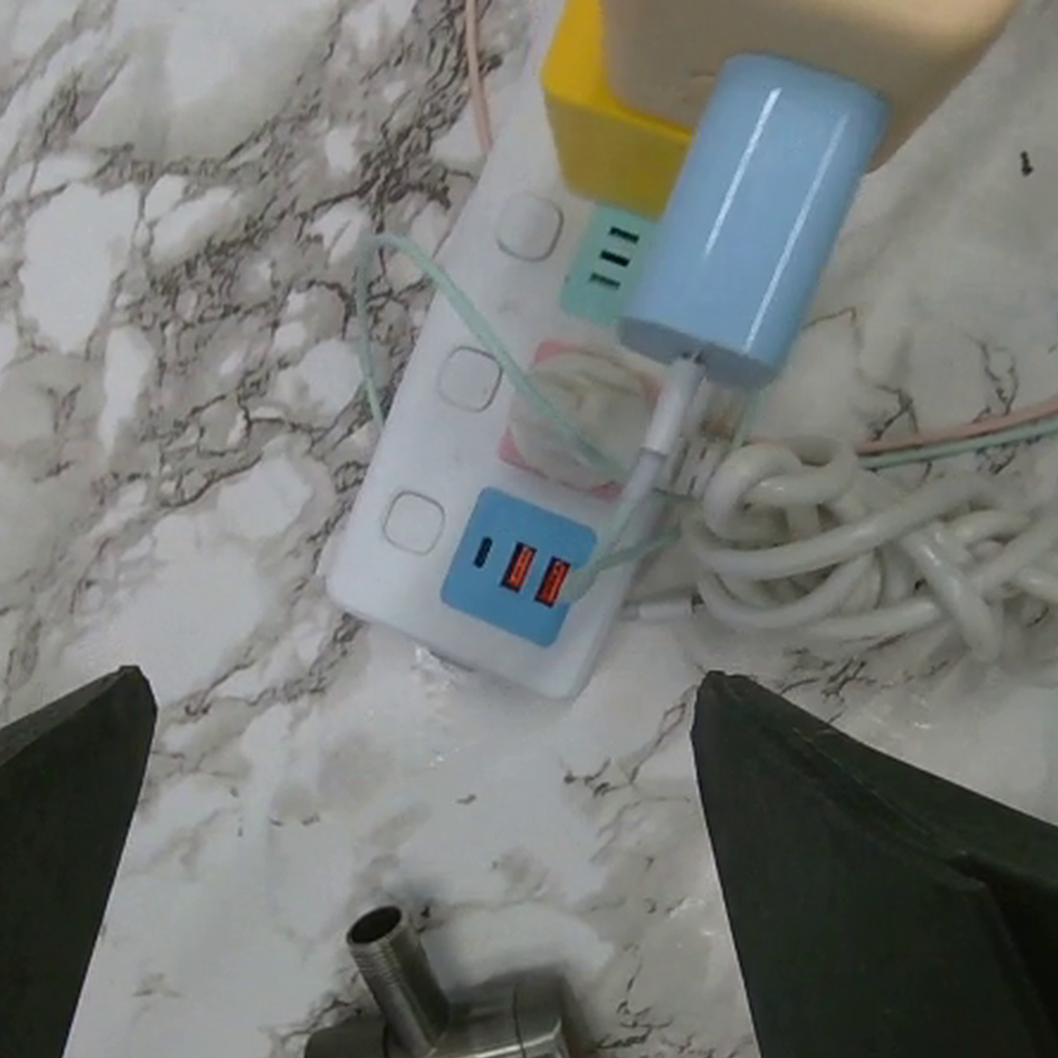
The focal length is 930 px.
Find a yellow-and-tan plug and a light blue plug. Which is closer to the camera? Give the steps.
Yellow-and-tan plug: pixel (614, 120), depth ≈ 18.1 cm
Light blue plug: pixel (752, 210), depth ≈ 13.9 cm
Compare the depths: 13.9 < 18.1
Closer to the camera: light blue plug
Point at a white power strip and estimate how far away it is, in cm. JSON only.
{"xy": [471, 488], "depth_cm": 25.1}
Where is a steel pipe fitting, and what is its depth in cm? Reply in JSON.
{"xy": [436, 1047], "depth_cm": 27.8}
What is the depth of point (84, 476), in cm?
31.4
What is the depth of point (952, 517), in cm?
23.3
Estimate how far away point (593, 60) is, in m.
0.177
